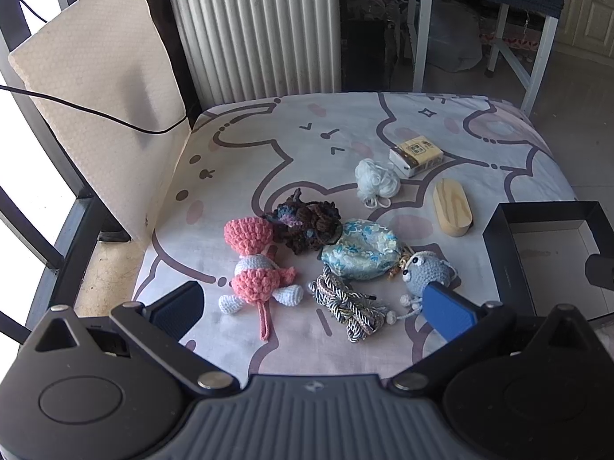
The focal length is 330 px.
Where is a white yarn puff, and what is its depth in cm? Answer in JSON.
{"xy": [376, 179], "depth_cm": 45.3}
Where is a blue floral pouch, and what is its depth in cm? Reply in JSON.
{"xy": [361, 250], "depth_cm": 39.9}
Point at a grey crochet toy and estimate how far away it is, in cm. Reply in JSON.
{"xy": [429, 272], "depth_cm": 34.9}
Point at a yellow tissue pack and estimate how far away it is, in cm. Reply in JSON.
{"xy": [418, 154], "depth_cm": 50.5}
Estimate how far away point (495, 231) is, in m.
0.387
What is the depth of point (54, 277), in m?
0.366
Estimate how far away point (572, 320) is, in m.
0.070
